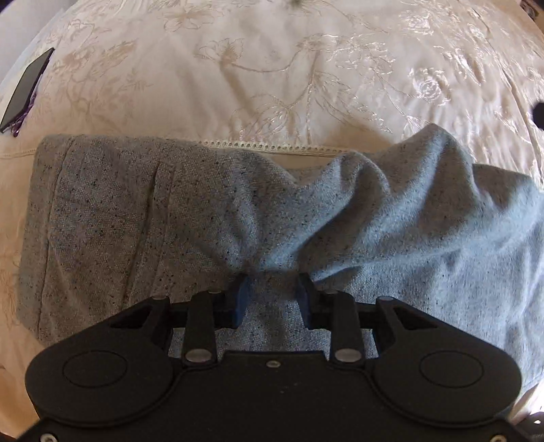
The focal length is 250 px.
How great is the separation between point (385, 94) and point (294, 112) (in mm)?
85

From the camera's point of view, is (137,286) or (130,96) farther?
(130,96)

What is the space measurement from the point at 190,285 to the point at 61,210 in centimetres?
9.3

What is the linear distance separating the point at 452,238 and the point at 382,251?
0.145 ft

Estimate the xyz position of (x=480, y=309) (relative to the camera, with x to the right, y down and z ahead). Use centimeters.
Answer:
(15.0, 6.2, 13.0)

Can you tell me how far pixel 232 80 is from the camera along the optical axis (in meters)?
0.17

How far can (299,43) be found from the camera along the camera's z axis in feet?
0.61

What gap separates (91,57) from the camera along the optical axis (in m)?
0.18

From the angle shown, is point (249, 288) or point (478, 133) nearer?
point (249, 288)

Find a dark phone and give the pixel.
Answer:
(26, 89)

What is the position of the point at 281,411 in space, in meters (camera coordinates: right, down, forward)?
(0.001, 0.039, 0.043)

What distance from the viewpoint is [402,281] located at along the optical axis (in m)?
0.13

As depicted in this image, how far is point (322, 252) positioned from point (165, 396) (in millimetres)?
97

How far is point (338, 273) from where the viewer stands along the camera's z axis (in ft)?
0.42

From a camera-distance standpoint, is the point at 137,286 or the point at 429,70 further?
the point at 429,70

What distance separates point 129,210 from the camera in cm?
11.8

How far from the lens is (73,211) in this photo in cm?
11.1

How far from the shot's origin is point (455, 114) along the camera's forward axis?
18.0 centimetres
